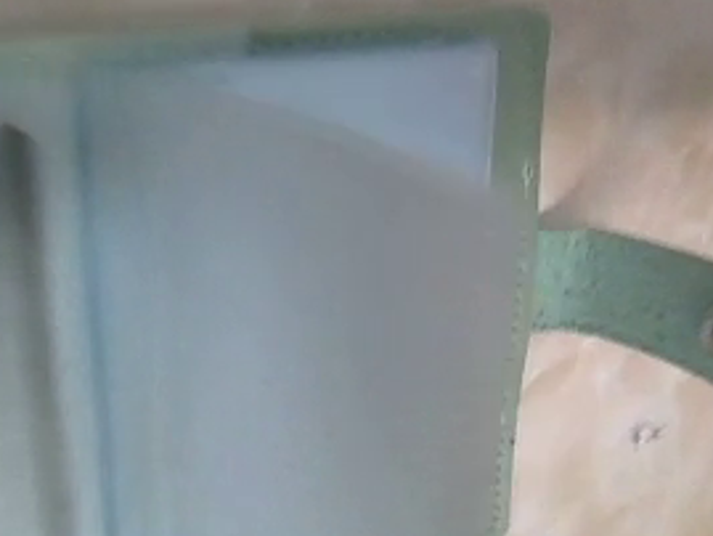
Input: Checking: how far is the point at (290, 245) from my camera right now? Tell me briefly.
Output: Looks like 147 mm.
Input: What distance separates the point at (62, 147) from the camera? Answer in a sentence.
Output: That's 123 mm.
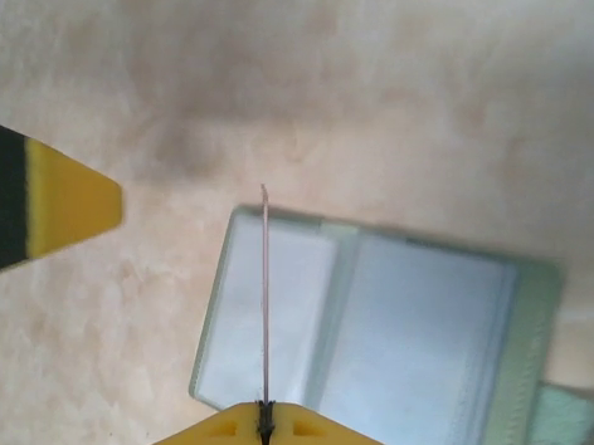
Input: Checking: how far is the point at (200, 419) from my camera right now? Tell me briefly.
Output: Looks like 255 mm.
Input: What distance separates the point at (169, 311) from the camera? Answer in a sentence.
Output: That's 286 mm.
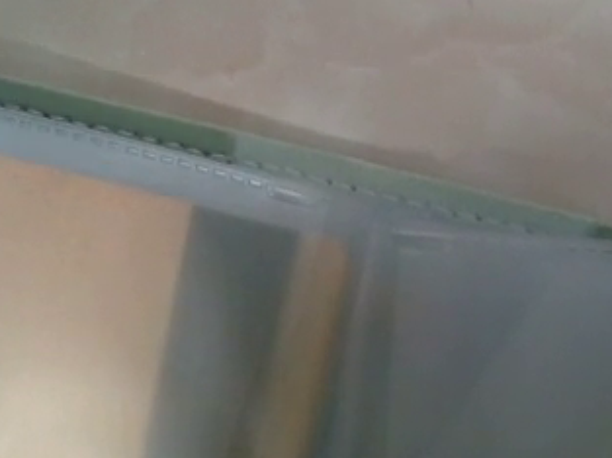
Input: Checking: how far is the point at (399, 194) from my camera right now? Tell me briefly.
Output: Looks like 90 mm.
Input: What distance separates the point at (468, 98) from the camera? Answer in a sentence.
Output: That's 88 mm.
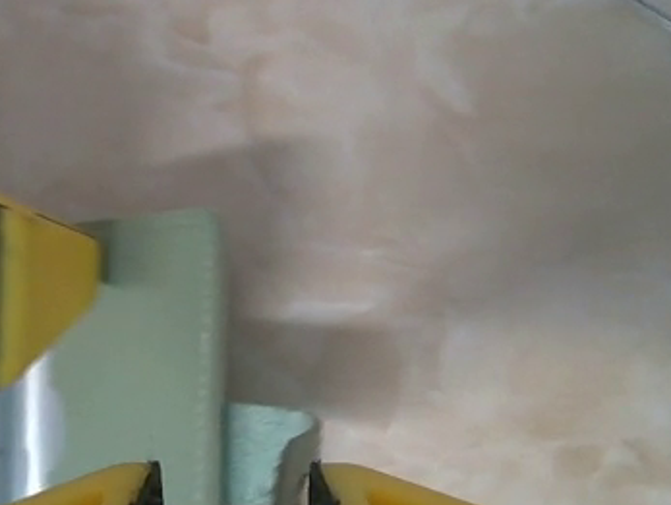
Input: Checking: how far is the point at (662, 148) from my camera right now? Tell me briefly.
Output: Looks like 165 mm.
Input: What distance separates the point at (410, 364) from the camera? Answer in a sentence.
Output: That's 177 mm.
